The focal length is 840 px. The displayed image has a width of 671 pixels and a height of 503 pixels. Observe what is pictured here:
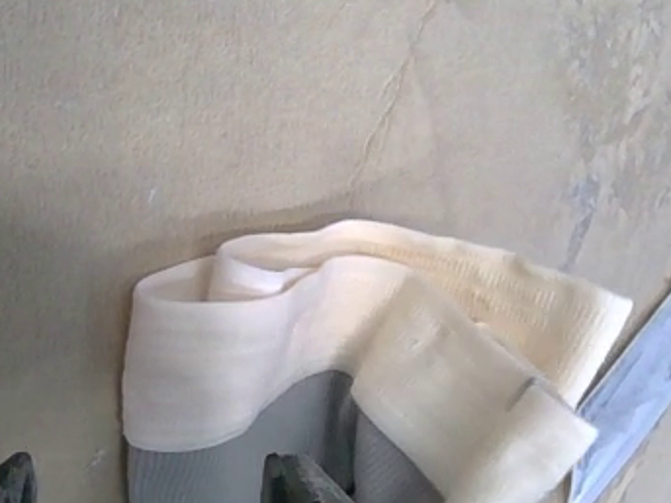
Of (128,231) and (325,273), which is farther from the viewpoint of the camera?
(325,273)

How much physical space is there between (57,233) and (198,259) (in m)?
0.039

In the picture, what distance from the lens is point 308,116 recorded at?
21.1 cm

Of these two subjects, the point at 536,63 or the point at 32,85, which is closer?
the point at 32,85

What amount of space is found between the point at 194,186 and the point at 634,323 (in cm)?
31.8

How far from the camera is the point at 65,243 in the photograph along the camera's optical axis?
0.160 meters

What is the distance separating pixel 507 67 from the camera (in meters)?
0.284

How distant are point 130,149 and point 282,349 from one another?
0.192 feet

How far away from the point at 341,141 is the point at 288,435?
7.7 cm

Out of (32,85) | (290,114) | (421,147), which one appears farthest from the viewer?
(421,147)

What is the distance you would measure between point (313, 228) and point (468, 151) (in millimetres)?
75

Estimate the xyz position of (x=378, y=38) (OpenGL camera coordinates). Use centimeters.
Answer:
(1.0, 5.4, -22.7)

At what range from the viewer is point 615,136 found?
0.367 metres

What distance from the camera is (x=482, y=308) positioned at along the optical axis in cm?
22.0

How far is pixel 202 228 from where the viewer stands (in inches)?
7.45

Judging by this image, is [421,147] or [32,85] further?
[421,147]

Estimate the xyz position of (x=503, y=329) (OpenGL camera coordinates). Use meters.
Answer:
(0.041, -0.020, -0.218)

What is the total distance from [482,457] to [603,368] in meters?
0.241

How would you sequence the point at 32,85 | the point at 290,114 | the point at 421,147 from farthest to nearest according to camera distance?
the point at 421,147 → the point at 290,114 → the point at 32,85

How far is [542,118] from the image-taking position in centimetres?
31.2

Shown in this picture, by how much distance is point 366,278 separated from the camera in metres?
0.216

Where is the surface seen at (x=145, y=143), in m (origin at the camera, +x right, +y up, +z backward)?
(-0.039, 0.022, -0.171)

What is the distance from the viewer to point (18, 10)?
0.143m
